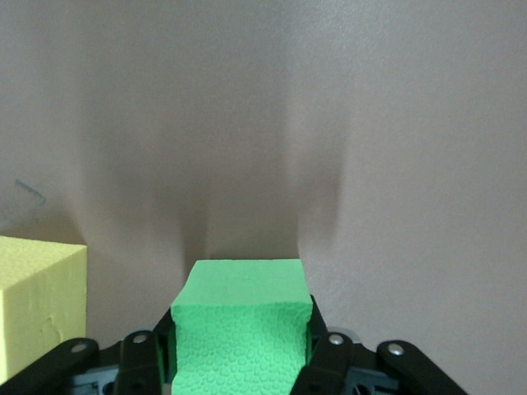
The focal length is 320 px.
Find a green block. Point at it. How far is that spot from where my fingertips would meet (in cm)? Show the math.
Where the fingertips would meet: at (246, 321), depth ~ 16.4 cm
Green block: at (241, 325), depth ~ 13.1 cm
Ahead = object depth - fingertip depth = 13.1 - 16.4 = -3.3 cm
Right of the fingertips ~ 0.0 cm
Down from the fingertips ~ -1.1 cm
Straight-line distance = sqrt(ahead**2 + right**2 + down**2) = sqrt((-3.3)**2 + 0.0**2 + (-1.1)**2) = 3.5 cm
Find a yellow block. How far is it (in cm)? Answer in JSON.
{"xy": [37, 305], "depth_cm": 15.2}
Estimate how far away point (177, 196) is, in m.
0.182
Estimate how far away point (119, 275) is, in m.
0.190
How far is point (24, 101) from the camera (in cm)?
17.5
